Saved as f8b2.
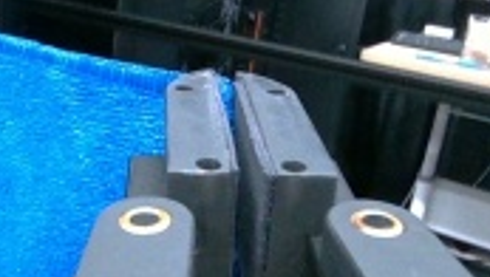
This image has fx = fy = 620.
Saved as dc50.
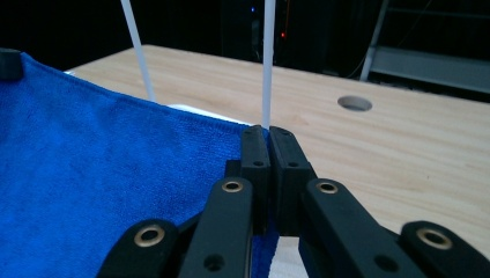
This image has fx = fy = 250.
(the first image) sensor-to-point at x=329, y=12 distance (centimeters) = 170.3
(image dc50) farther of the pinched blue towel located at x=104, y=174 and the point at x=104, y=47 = point at x=104, y=47
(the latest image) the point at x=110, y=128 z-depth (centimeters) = 18.5
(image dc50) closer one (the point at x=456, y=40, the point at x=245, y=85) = point at x=245, y=85
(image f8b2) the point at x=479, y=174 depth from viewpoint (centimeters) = 193.1
